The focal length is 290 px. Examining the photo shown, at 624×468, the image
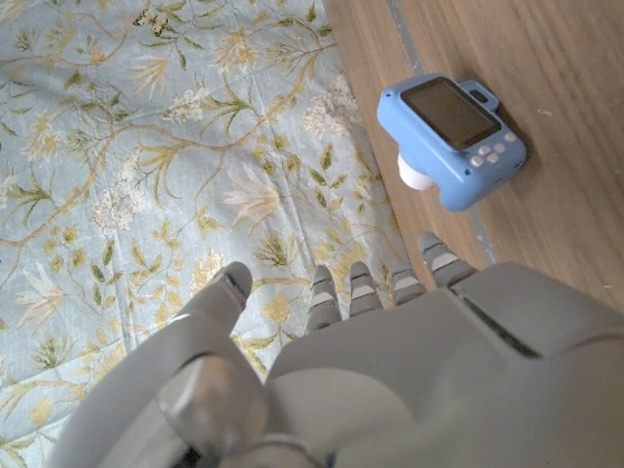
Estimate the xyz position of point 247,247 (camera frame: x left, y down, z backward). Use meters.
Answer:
(0.103, 0.021, -0.474)

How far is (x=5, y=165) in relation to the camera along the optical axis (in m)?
0.63

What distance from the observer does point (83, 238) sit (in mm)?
557

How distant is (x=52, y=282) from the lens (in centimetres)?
54.8

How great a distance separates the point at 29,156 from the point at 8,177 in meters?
0.06

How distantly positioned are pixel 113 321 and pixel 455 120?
0.58 meters

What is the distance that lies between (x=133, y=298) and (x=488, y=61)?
56.9 cm

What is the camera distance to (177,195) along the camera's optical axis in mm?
524

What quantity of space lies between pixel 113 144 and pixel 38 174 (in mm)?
175

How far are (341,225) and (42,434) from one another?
0.57 meters

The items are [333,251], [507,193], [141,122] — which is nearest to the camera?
[507,193]

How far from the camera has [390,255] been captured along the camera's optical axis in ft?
1.52

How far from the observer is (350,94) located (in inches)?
21.18

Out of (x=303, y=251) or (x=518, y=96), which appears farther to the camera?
(x=303, y=251)

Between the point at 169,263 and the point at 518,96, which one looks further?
the point at 169,263

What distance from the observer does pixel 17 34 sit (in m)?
0.72

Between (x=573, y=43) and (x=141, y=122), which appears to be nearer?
(x=573, y=43)

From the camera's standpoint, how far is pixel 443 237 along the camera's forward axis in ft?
1.02

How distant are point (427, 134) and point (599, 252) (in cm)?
9.6

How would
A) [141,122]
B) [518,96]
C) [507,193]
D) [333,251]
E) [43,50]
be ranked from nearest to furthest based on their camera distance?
[518,96]
[507,193]
[333,251]
[141,122]
[43,50]

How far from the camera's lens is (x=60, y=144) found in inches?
23.92

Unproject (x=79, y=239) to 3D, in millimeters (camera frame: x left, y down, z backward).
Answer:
(429, 11, -559)

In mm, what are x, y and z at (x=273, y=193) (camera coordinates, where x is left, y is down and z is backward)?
(65, -65, -504)
